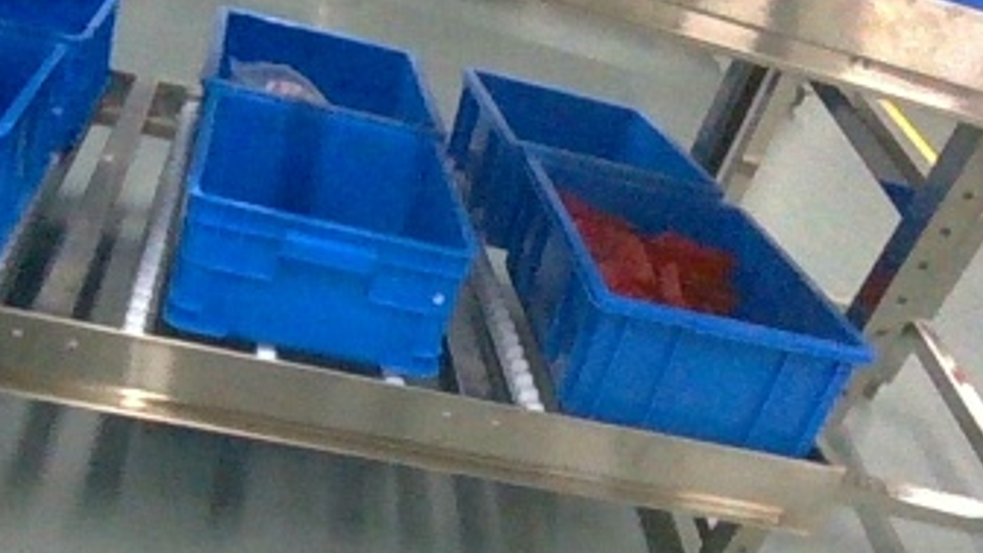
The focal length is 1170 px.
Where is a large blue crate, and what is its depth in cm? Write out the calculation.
Location: (323, 241)
Endpoints: (187, 206), (468, 261)
Size in the image = sqrt((468 - 187)^2 + (261 - 206)^2) = 286 px
Physical size ≈ 30.4 cm
Depth = focal length * physical size / size in the image = 1170 * 30.4 / 286 = 124.4 cm
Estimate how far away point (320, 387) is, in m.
1.303
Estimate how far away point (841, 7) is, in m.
1.063
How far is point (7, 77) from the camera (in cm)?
156.1
